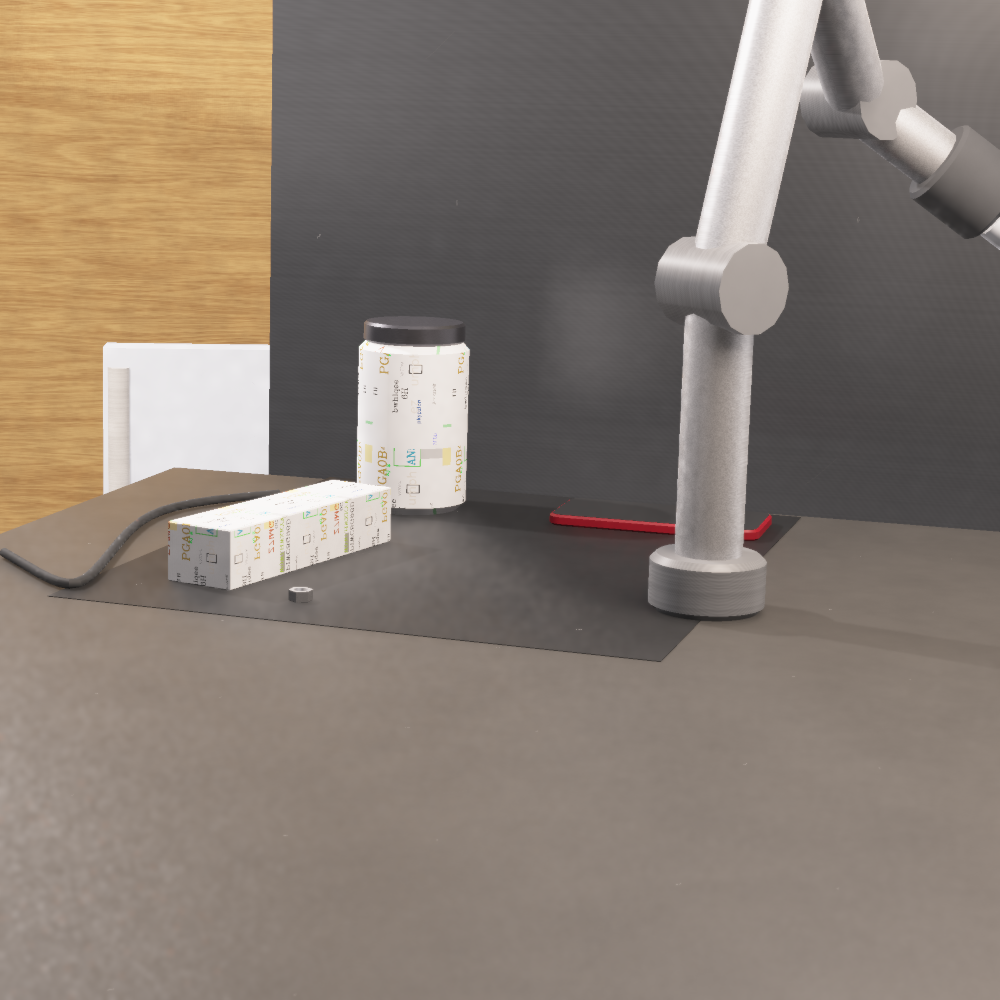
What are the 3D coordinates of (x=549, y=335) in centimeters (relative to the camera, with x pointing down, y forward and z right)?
(-14.6, 191.8, 4.4)

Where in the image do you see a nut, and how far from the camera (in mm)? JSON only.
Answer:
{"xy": [300, 594], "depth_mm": 1315}

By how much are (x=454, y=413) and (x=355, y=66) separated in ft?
1.54

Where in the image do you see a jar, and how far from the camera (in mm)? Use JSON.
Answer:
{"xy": [414, 412], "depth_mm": 1577}

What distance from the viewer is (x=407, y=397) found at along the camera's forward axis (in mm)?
1575

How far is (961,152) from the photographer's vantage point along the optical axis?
1478 millimetres

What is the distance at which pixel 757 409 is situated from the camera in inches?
73.99

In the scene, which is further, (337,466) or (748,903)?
(337,466)

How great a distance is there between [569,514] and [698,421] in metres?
0.30

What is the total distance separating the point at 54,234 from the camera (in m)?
4.50

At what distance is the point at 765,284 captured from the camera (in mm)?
1275

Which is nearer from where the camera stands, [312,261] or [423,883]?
[423,883]

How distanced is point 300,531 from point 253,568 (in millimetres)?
54

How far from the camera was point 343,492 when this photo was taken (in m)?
1.47

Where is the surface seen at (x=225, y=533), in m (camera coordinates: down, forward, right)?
(0.021, 1.336, -0.170)

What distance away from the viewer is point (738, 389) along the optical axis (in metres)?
1.29

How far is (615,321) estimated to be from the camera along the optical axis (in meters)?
1.90

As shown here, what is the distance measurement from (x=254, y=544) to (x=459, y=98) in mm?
676

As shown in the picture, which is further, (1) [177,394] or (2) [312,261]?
(1) [177,394]
